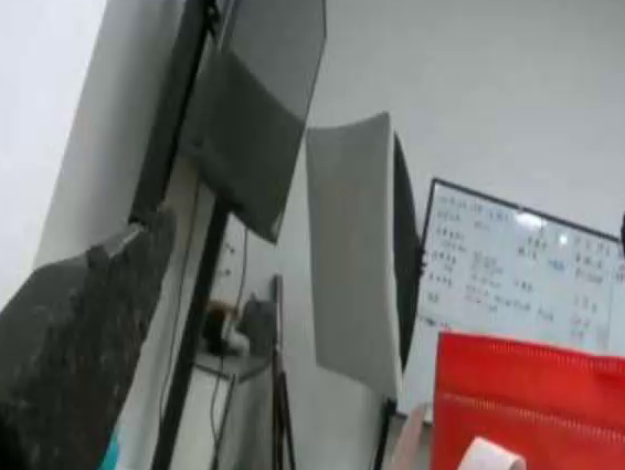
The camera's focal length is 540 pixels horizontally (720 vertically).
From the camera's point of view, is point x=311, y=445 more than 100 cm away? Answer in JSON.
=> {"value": true}
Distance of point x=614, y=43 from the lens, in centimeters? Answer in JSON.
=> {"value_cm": 287.1}
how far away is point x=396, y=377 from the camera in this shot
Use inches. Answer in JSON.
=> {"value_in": 69.2}
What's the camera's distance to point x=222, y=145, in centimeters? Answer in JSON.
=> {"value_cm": 89.7}
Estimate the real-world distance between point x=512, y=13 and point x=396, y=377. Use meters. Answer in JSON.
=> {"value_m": 1.971}
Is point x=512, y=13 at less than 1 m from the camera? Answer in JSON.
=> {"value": false}
